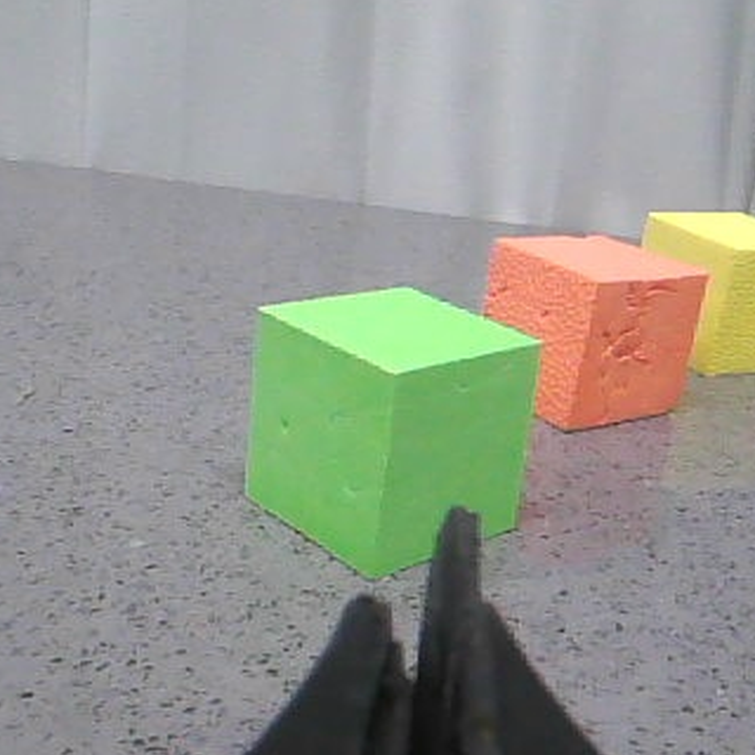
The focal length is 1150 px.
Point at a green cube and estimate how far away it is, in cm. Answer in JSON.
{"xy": [392, 395], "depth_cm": 30.0}
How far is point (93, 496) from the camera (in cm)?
34.6
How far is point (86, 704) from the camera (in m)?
0.26
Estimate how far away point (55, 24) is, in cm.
73.5
